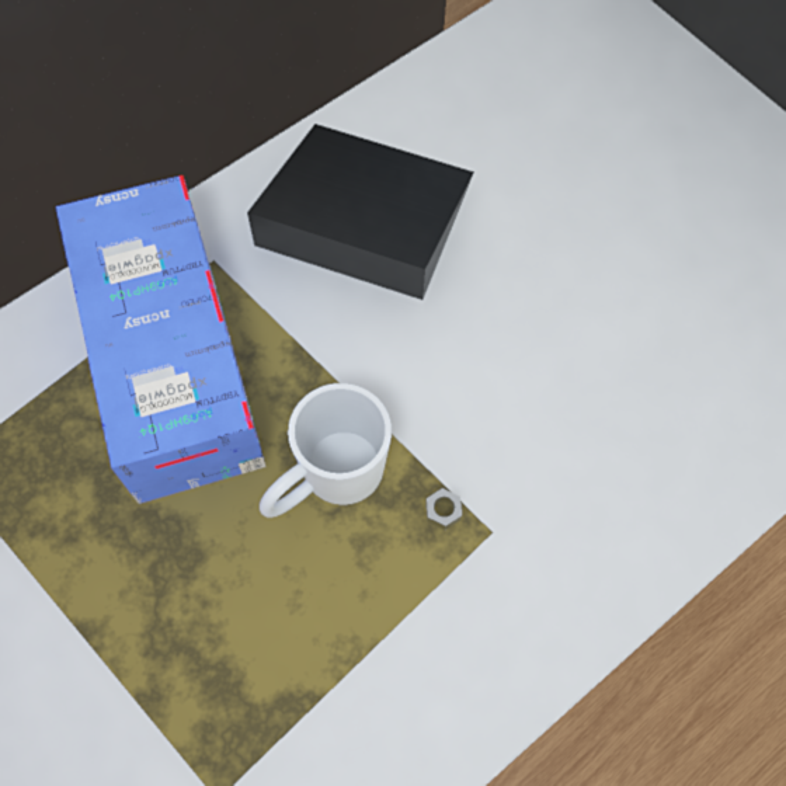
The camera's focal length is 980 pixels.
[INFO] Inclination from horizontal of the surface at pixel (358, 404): 86°
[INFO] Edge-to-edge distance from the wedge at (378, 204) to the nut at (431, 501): 173 millimetres
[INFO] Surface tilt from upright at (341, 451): 90°
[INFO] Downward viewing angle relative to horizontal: 66°
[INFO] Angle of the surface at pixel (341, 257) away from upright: 0°
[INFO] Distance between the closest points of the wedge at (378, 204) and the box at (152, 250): 42 millimetres
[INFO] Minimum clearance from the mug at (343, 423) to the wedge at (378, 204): 128 millimetres
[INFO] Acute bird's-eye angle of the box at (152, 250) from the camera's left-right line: 72°
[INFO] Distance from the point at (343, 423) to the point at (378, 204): 201 millimetres
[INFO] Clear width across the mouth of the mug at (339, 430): 65 millimetres
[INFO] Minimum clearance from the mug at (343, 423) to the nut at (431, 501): 39 millimetres
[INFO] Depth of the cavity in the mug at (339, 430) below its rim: 75 millimetres
